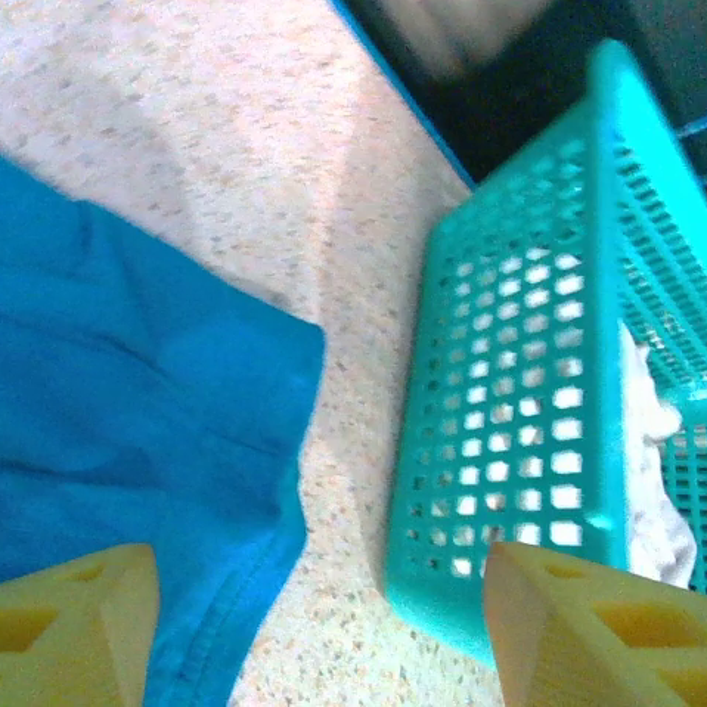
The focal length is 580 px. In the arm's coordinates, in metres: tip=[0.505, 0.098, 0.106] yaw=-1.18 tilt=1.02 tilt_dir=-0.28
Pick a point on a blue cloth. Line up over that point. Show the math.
Blue cloth: at (59, 393)
Spot straight below the gripper: (81, 552)
Offset right in the image: about -0.015 m
Offset up in the image: about 0.041 m
Image right, in the arm's axes = (cos(yaw), sin(yaw)) = (cos(-1.18), sin(-1.18)) = (0.381, -0.925)
Image up, in the arm's axes = (-sin(yaw), cos(yaw)) = (0.925, 0.381)
Move = offset right * image right + offset up * image up = -0.015 * (0.381, -0.925) + 0.041 * (0.925, 0.381) = (0.032, 0.029) m
Target = tip + move = (0.505, 0.098) + (0.032, 0.029) = (0.537, 0.127) m
Distance to move = sqrt(0.032^2 + 0.029^2) = 0.043 m
Lined up to begin with (within 0.02 m)? 0.043 >= 0.02, so no
